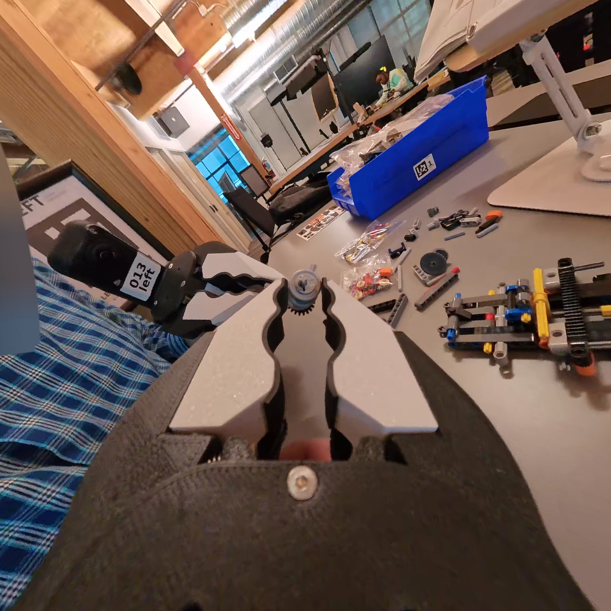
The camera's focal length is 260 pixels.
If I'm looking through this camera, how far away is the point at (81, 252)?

It's about 19.4 centimeters away.

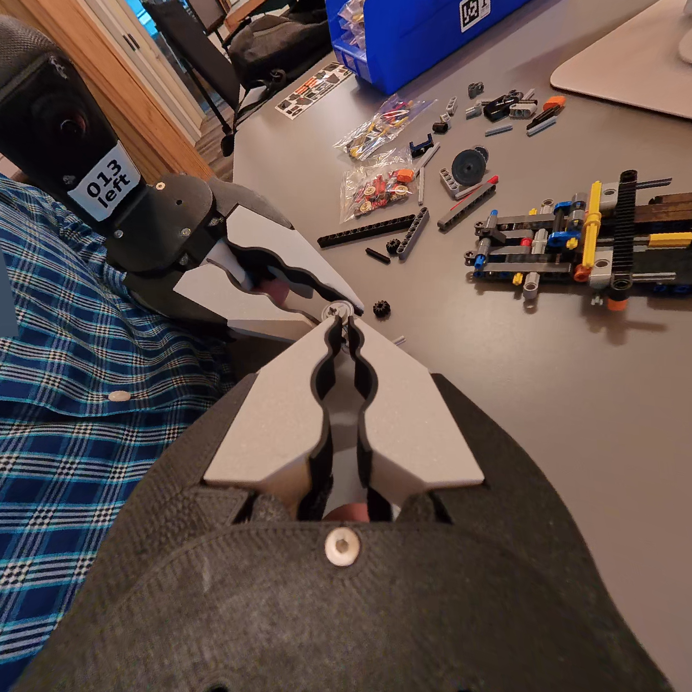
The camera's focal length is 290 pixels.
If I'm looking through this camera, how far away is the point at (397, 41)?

It's about 37.8 centimeters away.

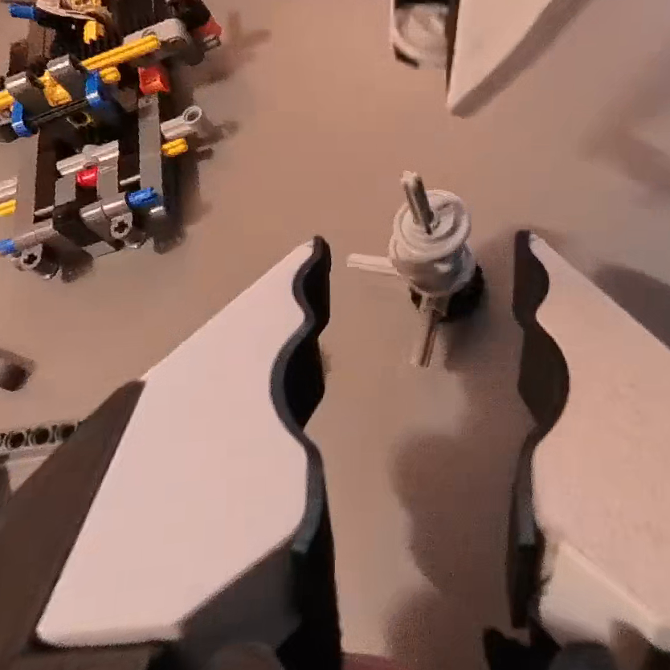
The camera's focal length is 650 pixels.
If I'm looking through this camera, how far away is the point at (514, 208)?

It's about 18.7 centimeters away.

